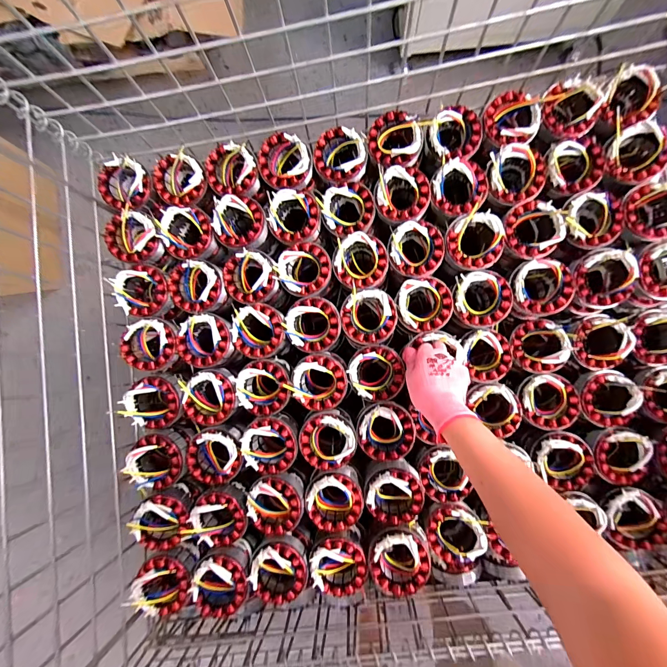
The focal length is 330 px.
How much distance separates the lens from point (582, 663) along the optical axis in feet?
0.726

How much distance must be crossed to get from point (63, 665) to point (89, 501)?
0.171 m

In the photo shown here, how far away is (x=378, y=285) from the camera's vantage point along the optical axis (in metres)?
0.516

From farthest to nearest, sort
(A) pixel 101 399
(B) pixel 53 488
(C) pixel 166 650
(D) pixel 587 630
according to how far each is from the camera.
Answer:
(C) pixel 166 650
(A) pixel 101 399
(B) pixel 53 488
(D) pixel 587 630

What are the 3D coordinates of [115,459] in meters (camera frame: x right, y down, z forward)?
(-0.319, 0.183, 0.476)

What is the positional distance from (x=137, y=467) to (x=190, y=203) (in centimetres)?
42.8

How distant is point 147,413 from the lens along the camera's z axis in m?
0.521

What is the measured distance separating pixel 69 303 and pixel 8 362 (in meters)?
0.116

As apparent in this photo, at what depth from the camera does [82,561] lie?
0.409 m

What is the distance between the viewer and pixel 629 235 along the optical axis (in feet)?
1.636

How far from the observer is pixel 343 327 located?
51.0 cm

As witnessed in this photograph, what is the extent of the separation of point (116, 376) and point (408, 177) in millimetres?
544

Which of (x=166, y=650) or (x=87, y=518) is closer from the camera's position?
(x=87, y=518)

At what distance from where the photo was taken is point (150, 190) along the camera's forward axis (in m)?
0.539

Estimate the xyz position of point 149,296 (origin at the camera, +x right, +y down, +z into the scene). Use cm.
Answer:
(-32.7, -6.5, 57.9)

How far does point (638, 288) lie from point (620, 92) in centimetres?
32.9

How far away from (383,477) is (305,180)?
0.484m

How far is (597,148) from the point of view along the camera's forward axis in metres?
0.496

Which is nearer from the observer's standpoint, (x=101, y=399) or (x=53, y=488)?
(x=53, y=488)

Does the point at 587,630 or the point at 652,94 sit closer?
the point at 587,630

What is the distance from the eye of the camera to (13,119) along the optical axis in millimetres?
416

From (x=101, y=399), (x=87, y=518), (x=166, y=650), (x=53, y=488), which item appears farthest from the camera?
(x=166, y=650)

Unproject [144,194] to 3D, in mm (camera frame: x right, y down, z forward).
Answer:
(-309, -228, 534)
